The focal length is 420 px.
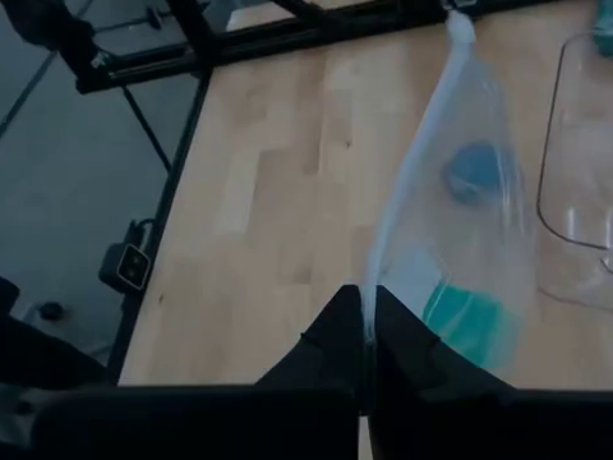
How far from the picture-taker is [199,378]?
417 millimetres

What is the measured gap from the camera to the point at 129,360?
1.475ft

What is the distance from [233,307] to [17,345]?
81.4 cm

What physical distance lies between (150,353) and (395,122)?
412 millimetres

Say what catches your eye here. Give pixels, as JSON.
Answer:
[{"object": "clear plastic bag", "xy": [455, 243]}]

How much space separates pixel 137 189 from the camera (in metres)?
1.792

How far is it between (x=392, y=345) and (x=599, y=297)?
38.3 centimetres

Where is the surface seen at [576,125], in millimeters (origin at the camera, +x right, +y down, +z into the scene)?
(315, -121, 472)

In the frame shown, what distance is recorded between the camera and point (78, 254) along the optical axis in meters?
1.653

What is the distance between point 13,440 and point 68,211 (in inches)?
37.81

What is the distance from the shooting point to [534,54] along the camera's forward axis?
0.557 metres

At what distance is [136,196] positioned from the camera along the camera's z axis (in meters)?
1.770

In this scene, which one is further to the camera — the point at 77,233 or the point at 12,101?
the point at 12,101

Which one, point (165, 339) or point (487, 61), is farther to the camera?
point (487, 61)

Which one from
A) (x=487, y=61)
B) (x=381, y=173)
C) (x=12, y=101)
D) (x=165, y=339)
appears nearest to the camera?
(x=165, y=339)

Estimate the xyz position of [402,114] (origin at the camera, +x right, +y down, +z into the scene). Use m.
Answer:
(0.130, -0.156, 0.556)

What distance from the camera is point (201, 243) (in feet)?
1.701

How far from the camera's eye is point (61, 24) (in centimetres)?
70.0
